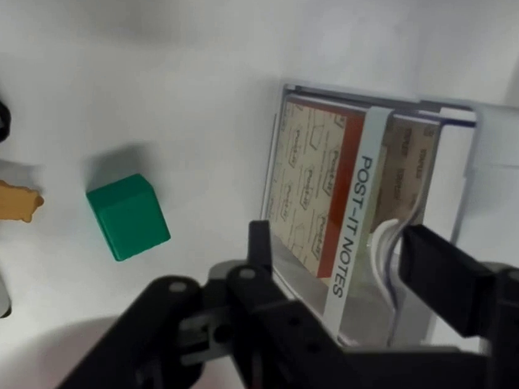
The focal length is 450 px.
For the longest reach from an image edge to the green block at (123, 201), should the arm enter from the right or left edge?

right

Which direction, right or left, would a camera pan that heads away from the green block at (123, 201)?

right

